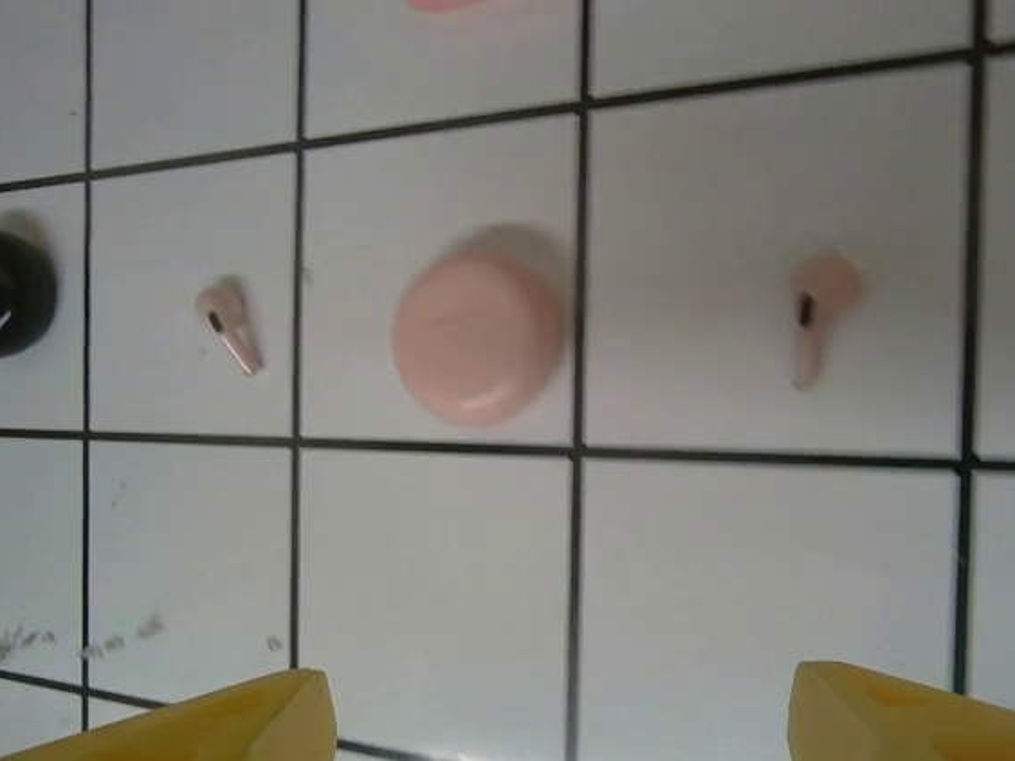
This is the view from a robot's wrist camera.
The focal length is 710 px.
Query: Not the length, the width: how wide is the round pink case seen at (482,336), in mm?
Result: 48 mm
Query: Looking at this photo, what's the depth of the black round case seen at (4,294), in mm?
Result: 265 mm
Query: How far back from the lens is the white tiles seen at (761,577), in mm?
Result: 190 mm
